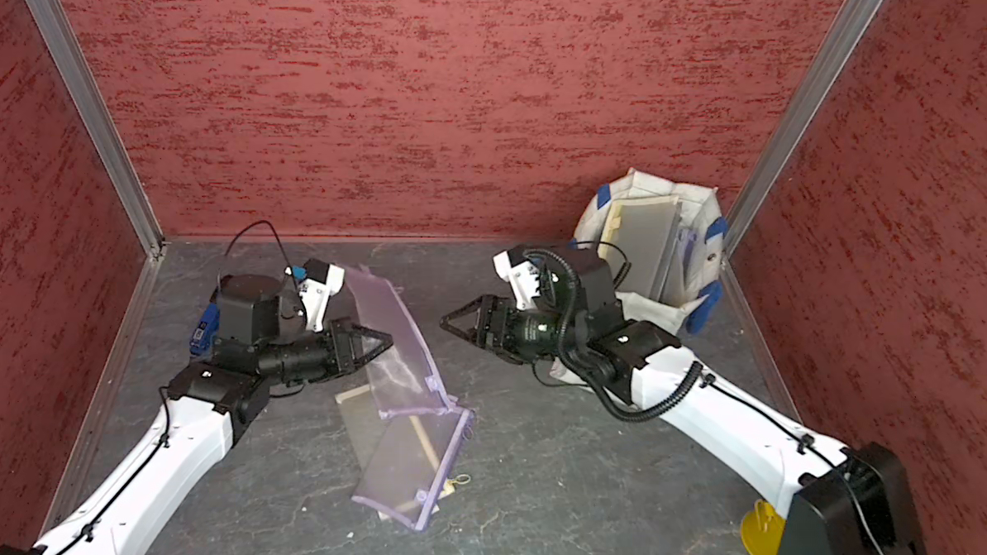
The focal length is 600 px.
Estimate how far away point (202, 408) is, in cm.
56.1
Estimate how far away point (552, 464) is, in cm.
93.5
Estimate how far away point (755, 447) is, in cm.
49.1
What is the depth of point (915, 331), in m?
0.80
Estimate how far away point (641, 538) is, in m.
0.86
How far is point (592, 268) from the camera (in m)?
0.64
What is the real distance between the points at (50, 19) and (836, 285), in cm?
127.9
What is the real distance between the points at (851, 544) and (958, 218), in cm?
54.1
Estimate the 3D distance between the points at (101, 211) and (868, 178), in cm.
125.6
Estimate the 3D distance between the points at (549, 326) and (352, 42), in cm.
54.8
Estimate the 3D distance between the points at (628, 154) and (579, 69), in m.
0.21
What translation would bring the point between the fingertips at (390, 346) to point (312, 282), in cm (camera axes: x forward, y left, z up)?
-4.9, 9.3, 8.0
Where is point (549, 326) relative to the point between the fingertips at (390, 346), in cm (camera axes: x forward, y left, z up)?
-5.1, -19.2, 2.8
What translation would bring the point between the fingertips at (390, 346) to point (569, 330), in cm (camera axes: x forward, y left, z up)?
-11.3, -20.1, 2.6
